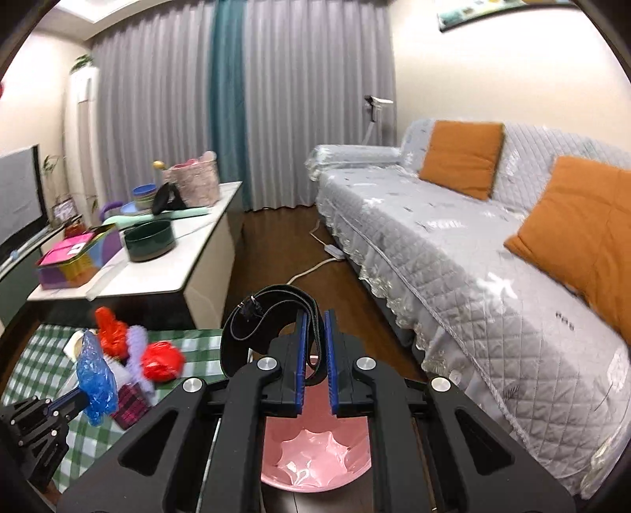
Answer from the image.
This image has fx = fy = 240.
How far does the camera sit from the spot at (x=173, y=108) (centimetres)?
It's roughly 160.0 cm from the lens.
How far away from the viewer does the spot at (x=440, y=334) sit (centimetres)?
It's 46.9 cm away.
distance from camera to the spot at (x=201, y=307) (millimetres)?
I'd estimate 498 mm.
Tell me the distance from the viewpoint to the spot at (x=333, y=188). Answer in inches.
Roughly 50.4 in from the viewpoint.
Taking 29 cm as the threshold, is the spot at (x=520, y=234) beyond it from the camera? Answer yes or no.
Yes
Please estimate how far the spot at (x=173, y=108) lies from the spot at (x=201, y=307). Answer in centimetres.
Somewhere around 210.8 cm.
